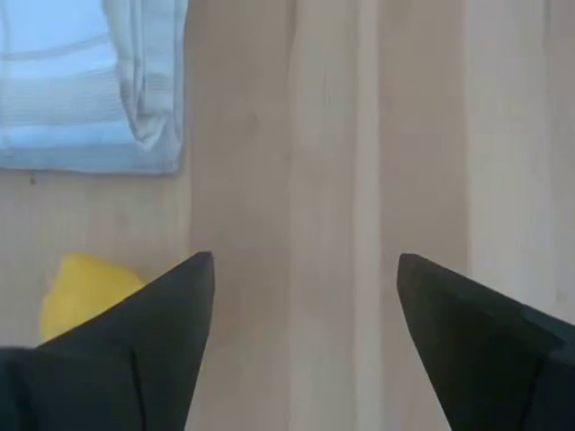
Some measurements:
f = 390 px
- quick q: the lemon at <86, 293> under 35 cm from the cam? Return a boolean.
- True
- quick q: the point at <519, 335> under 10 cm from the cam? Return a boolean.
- True
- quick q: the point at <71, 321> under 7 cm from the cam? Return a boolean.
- False
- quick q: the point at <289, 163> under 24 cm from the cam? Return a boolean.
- True
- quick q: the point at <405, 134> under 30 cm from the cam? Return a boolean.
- True
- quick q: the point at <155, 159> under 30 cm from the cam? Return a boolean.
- True
